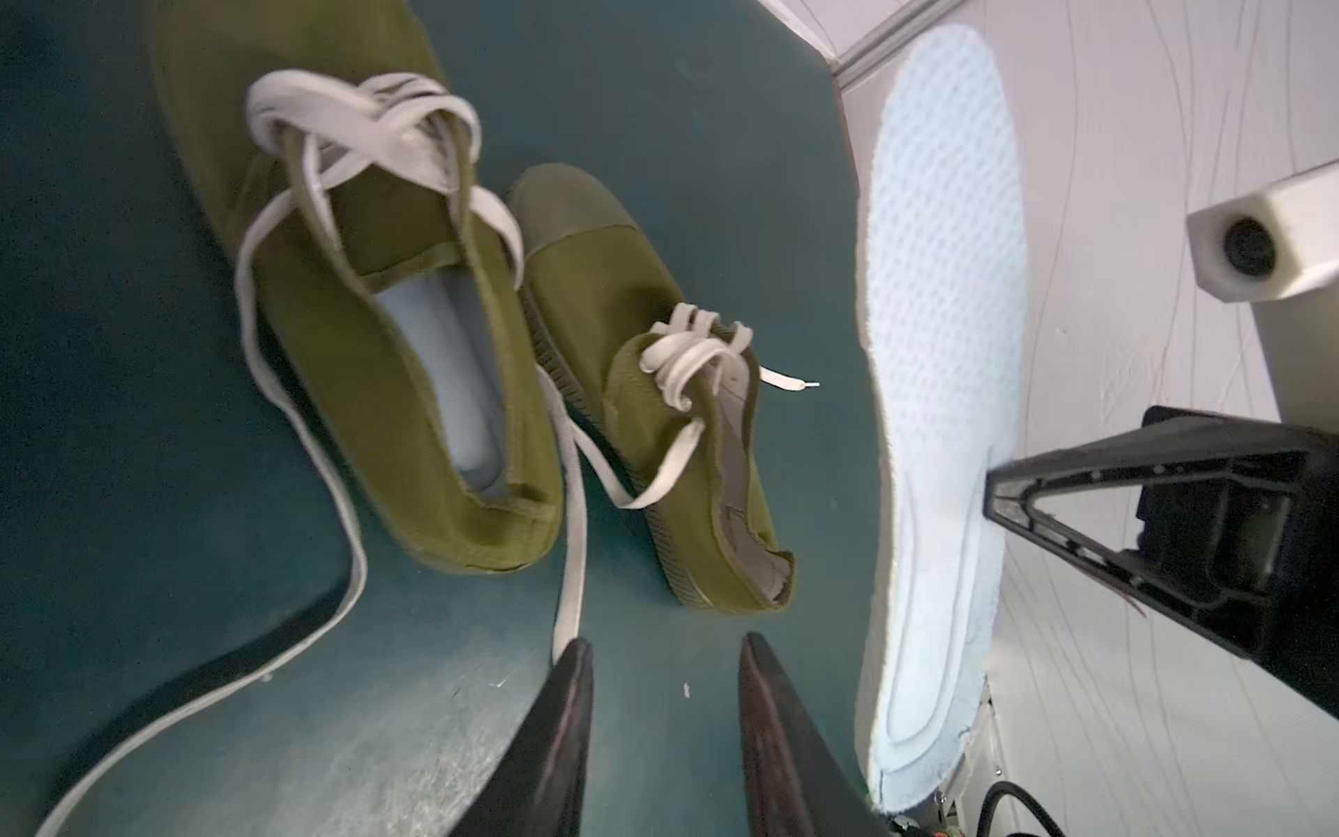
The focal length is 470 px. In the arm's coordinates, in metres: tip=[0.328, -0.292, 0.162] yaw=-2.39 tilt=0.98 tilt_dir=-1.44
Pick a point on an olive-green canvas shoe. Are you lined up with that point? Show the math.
Olive-green canvas shoe: pixel (644, 361)
Where the gripper would land if lowered vertically: (439, 607)
Offset right in the picture ≈ 0.062 m
Offset up in the picture ≈ 0.102 m
Picture right, in the arm's axes = (cos(yaw), sin(yaw)) = (cos(-2.39), sin(-2.39)) = (-0.731, -0.683)
Picture up, in the arm's axes = (-sin(yaw), cos(yaw)) = (0.683, -0.731)
Move = offset right · picture right + offset up · picture up = 0.062 · (-0.731, -0.683) + 0.102 · (0.683, -0.731) = (0.024, -0.117) m
Goal = tip + move = (0.328, -0.292) + (0.024, -0.117) = (0.352, -0.409) m
Distance to move = √(0.024² + (-0.117)²) = 0.119 m
Lined up (within 0.02 m)? 0.119 ≥ 0.02, so no
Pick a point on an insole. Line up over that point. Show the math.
Insole: pixel (429, 326)
Where the gripper would land if lowered vertically: (439, 607)
Offset right in the picture ≈ -0.027 m
Offset up in the picture ≈ 0.100 m
Picture right, in the arm's axes = (cos(yaw), sin(yaw)) = (cos(-2.39), sin(-2.39)) = (-0.731, -0.683)
Picture up, in the arm's axes = (-sin(yaw), cos(yaw)) = (0.683, -0.731)
Move = offset right · picture right + offset up · picture up = -0.027 · (-0.731, -0.683) + 0.100 · (0.683, -0.731) = (0.088, -0.055) m
Goal = tip + move = (0.328, -0.292) + (0.088, -0.055) = (0.416, -0.347) m
Distance to move = √(0.088² + (-0.055)²) = 0.104 m
Lined up before moving (within 0.02 m)? 0.104 ≥ 0.02, so no
